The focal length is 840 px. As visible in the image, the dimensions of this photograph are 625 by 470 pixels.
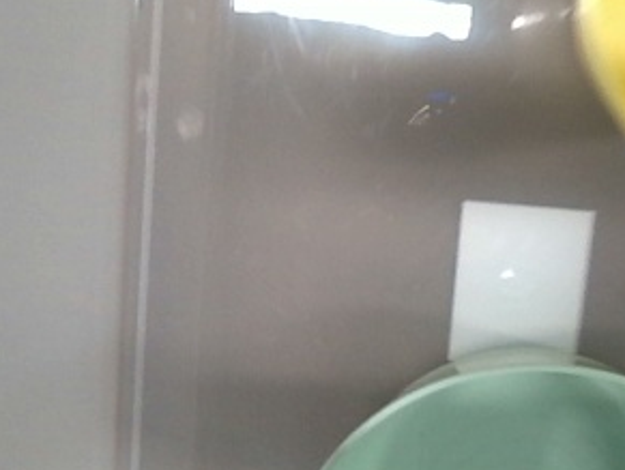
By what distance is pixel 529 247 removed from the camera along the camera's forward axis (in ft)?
0.727

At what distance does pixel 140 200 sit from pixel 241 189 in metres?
0.028

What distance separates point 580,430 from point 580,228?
58 mm

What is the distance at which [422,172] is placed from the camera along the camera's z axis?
8.77 inches

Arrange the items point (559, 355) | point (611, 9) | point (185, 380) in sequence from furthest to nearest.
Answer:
point (185, 380) → point (559, 355) → point (611, 9)

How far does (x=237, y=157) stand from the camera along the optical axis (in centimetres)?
23.0

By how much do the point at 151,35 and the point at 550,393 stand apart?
0.478 feet

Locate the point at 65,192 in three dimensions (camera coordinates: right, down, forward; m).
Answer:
(-0.066, -0.011, 0.236)

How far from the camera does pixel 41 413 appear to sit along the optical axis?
250mm

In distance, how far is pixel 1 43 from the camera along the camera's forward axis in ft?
0.762

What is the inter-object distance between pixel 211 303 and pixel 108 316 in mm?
29

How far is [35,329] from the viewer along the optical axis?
245 millimetres

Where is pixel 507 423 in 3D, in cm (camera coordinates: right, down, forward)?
(5.6, 5.4, 23.1)

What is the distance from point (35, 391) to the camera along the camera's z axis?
0.249 m

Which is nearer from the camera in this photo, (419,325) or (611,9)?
(611,9)

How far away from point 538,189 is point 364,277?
0.053 metres

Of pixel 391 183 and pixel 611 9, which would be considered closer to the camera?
pixel 611 9

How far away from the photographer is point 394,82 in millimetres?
220

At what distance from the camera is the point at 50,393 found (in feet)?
0.814

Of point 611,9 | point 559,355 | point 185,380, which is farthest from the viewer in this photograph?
point 185,380

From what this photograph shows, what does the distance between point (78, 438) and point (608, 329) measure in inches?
6.12

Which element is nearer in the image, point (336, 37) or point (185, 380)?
point (336, 37)

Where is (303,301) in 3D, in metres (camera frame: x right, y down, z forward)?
(-0.002, 0.019, 0.235)
